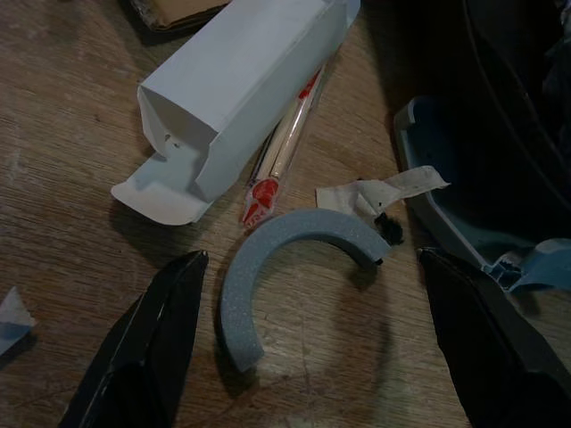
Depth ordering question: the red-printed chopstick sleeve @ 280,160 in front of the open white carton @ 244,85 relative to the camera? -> no
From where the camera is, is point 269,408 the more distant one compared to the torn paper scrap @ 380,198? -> no
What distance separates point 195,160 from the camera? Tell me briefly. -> 0.114 meters.
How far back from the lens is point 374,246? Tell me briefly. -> Maybe 0.127 meters.
